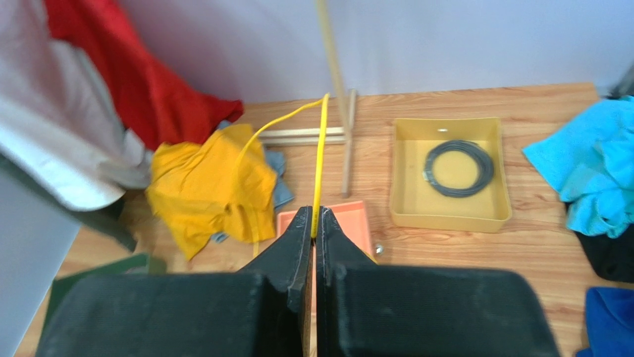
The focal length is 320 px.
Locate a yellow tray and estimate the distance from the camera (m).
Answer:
[450, 219], 0.514 m

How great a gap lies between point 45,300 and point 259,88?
0.664 metres

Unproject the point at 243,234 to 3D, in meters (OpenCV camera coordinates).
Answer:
(-0.124, 0.103, 0.574)

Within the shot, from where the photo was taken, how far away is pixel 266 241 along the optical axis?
62.0 cm

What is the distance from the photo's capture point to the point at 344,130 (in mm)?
643

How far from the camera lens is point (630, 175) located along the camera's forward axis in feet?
1.476

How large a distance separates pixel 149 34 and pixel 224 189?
39.8 cm

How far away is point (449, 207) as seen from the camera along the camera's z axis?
0.572 m

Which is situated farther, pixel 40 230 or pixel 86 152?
pixel 40 230

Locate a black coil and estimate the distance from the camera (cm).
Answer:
(457,168), 60.5 cm

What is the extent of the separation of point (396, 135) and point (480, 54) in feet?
0.736

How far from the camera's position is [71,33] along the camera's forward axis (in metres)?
0.619

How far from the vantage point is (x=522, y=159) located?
1.929ft

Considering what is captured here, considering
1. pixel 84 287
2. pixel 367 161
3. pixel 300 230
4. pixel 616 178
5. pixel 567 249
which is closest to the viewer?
pixel 84 287

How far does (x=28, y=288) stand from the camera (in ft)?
2.240

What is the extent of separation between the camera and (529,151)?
1.920ft

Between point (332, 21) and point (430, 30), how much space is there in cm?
18.2

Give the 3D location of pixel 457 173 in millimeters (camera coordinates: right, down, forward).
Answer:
(273, -7, 600)

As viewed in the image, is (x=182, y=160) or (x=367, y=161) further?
(x=367, y=161)
